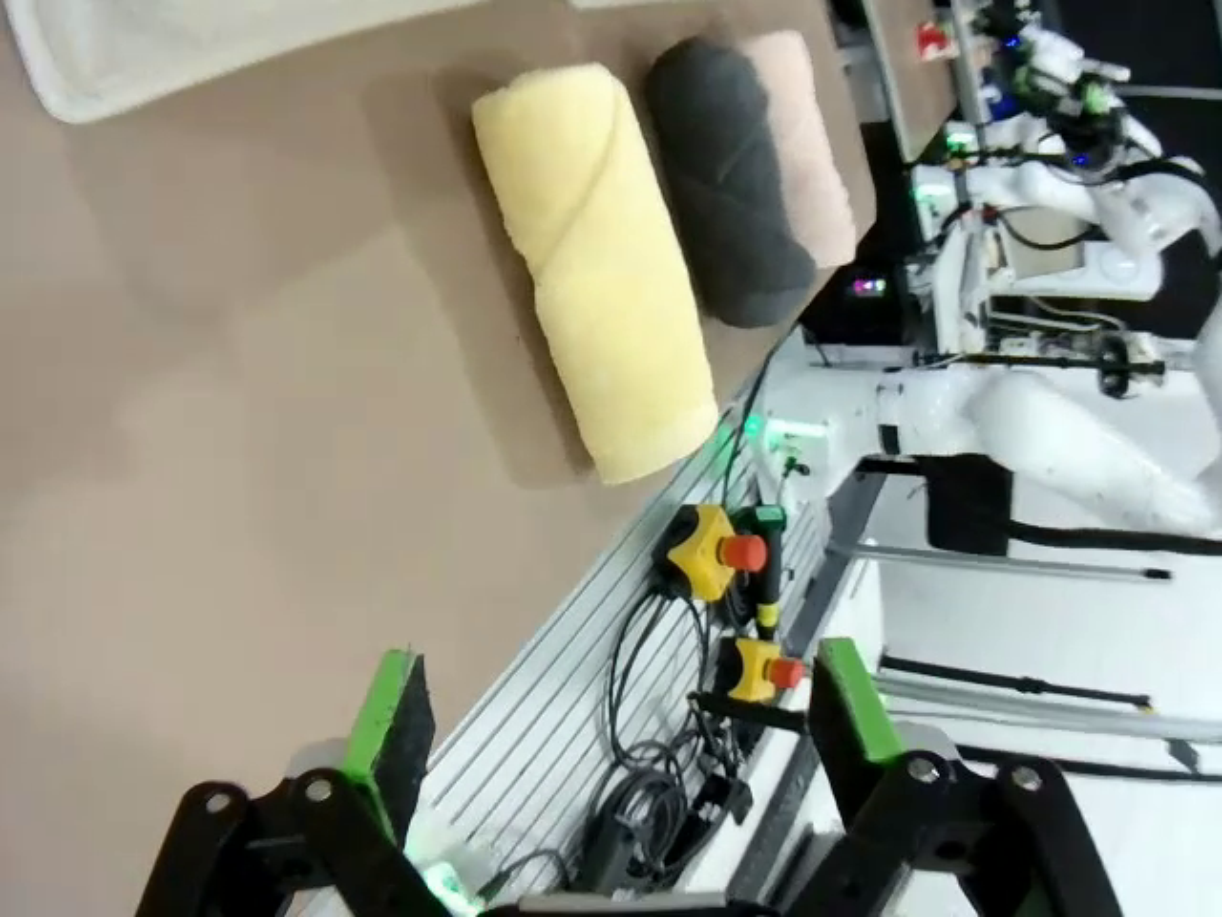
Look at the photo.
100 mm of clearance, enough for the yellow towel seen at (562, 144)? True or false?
true
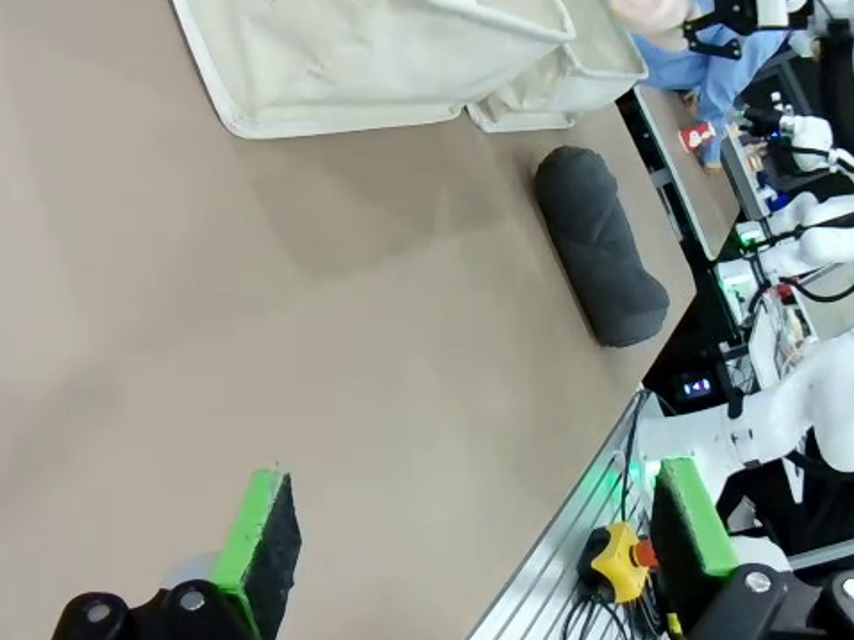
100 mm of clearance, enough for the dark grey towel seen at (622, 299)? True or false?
true
